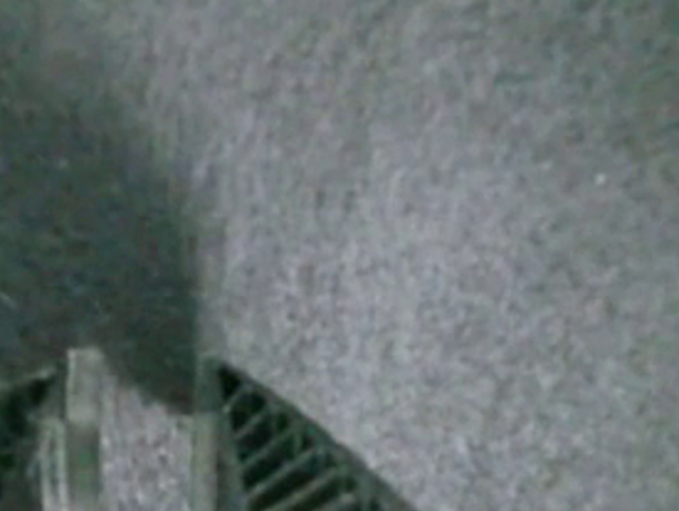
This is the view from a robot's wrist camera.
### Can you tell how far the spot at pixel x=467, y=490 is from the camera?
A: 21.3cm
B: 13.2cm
B

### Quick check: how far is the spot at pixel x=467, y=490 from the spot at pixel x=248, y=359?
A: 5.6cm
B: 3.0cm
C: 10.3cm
B

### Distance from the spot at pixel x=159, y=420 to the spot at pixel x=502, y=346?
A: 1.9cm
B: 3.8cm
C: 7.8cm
B

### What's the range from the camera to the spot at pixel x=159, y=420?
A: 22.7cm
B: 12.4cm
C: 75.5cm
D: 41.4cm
B

